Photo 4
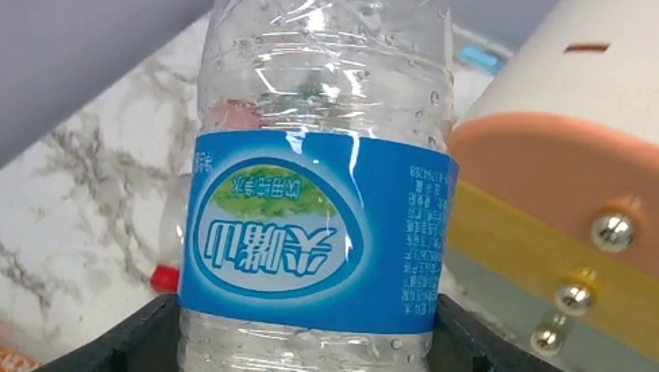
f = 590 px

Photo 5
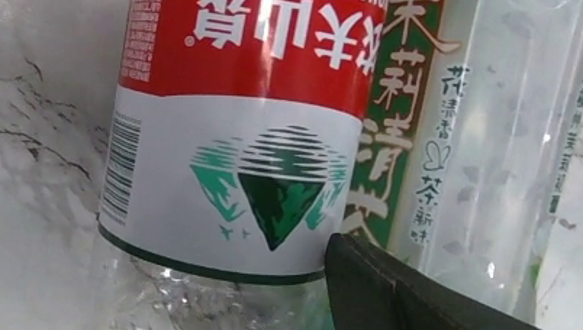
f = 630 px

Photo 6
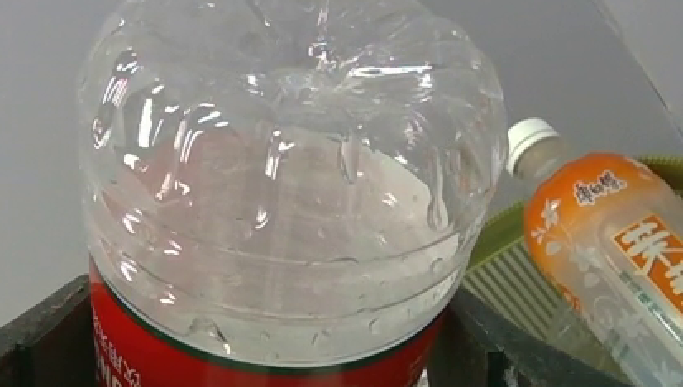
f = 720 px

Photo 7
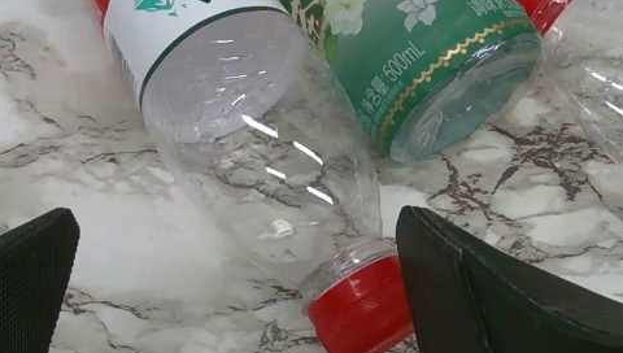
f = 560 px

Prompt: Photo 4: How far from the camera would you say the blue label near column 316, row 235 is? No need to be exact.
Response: 12 centimeters

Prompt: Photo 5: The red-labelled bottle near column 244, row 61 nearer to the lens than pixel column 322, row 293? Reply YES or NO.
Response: YES

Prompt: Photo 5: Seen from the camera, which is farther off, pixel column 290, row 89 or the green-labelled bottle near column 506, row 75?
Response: The green-labelled bottle near column 506, row 75

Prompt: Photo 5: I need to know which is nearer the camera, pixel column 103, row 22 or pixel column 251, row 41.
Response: Pixel column 251, row 41

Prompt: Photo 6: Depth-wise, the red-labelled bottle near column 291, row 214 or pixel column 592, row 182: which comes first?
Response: The red-labelled bottle near column 291, row 214

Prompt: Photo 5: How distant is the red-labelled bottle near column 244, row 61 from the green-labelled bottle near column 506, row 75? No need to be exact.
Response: 7 centimeters

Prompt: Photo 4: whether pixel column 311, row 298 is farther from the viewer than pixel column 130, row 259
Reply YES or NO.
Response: NO

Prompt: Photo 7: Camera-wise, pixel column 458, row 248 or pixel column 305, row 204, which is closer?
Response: Pixel column 458, row 248

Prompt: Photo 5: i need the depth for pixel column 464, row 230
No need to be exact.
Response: 16 centimeters

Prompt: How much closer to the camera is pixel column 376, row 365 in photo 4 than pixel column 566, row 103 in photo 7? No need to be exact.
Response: 11 centimeters

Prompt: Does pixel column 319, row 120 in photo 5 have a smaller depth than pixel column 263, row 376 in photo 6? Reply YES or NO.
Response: NO

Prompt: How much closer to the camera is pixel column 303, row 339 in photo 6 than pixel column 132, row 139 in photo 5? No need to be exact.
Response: 4 centimeters

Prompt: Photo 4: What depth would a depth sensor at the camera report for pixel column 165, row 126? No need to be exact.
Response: 65 centimeters

